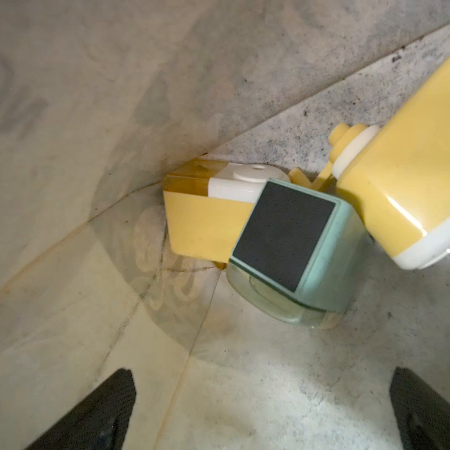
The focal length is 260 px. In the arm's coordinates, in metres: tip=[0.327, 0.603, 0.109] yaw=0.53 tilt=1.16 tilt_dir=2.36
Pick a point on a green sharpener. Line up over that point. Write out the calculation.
Green sharpener: at (292, 251)
Going straight down, the gripper lands at: (338, 403)
Offset right in the image ≈ 0.011 m (measured parallel to the ground, though from here the point appears left of the landing spot)
Offset up in the image ≈ 0.053 m
Image right, in the arm's axes = (cos(yaw), sin(yaw)) = (cos(0.53), sin(0.53)) = (0.863, 0.506)
Image up, in the arm's axes = (-sin(yaw), cos(yaw)) = (-0.506, 0.863)
Move = offset right · image right + offset up · image up = 0.011 · (0.863, 0.506) + 0.053 · (-0.506, 0.863) = (-0.017, 0.051) m
Goal = tip + move = (0.327, 0.603) + (-0.017, 0.051) = (0.310, 0.654) m
Distance to move = √((-0.017)² + 0.051²) = 0.054 m
Lined up to begin with (within 0.02 m)? 0.054 ≥ 0.02, so no
